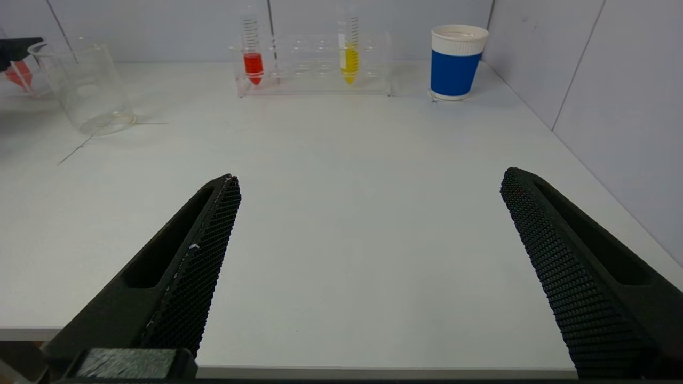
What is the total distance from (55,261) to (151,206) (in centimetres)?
8.5

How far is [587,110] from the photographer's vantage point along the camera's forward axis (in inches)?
14.83

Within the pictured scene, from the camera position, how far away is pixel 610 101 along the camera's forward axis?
1.125 feet

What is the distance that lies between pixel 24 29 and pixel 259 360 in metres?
0.812

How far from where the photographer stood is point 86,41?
441 mm

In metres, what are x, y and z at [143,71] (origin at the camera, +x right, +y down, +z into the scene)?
(-0.373, -0.233, 0.643)

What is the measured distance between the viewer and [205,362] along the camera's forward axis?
8.44 inches

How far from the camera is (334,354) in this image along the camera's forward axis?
0.217 m

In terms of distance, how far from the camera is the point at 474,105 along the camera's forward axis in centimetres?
50.5

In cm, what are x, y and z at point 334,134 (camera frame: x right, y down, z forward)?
(-1.3, -7.9, 44.4)

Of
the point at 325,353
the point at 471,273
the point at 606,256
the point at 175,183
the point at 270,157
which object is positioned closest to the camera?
the point at 606,256

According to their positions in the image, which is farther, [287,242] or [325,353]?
[287,242]

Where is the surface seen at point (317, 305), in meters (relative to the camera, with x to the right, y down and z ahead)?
(-0.019, 0.077, 0.246)

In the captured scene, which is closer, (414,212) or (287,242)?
(287,242)

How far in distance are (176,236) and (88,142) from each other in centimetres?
44.6

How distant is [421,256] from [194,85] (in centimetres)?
49.8

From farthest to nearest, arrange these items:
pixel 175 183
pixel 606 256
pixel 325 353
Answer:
pixel 175 183 > pixel 325 353 > pixel 606 256

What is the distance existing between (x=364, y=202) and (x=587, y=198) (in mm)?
219

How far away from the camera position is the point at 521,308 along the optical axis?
241 millimetres

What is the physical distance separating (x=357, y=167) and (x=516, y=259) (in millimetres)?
183

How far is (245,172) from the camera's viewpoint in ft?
1.243

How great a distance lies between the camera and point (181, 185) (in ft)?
1.185

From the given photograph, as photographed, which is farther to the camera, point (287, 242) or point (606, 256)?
point (287, 242)
